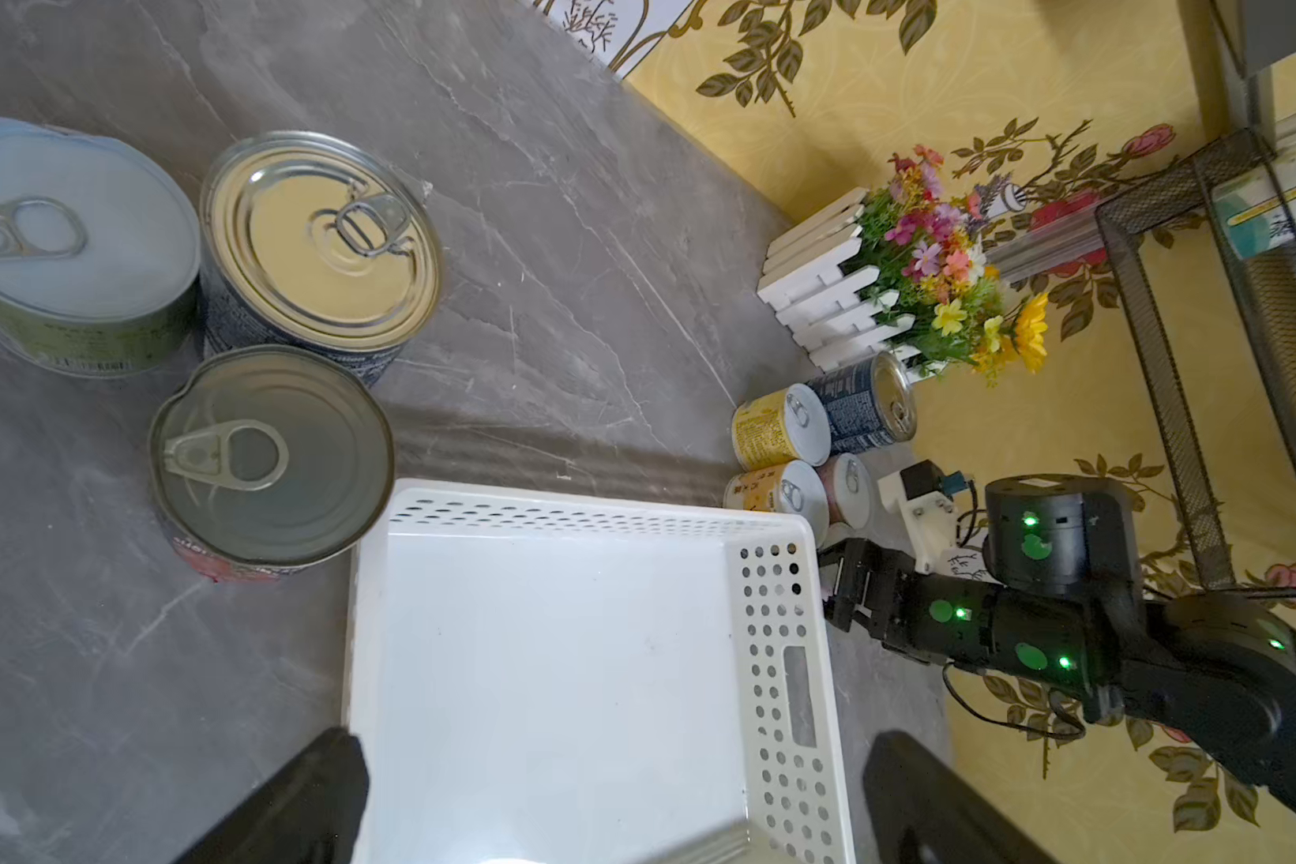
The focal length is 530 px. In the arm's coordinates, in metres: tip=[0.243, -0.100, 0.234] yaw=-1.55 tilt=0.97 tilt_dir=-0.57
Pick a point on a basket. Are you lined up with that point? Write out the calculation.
Basket: pixel (786, 704)
Spot straight below the gripper: (367, 686)
Gap right in the image: about 0.328 m
Gap up in the image: about -0.036 m
Image right, in the arm's axes = (cos(yaw), sin(yaw)) = (cos(-1.55), sin(-1.55)) = (0.021, -1.000)
Image up, in the arm's axes = (-sin(yaw), cos(yaw)) = (1.000, 0.021)
Move = gap right * image right + gap up * image up = 0.328 * (0.021, -1.000) + (-0.036) * (1.000, 0.021) = (-0.029, -0.329) m
New position = tip + move = (0.243, -0.100) + (-0.029, -0.329) = (0.214, -0.429) m
Distance to move = sqrt((-0.029)^2 + (-0.329)^2) = 0.330 m
Lined up (within 0.02 m)? 0.330 >= 0.02, so no
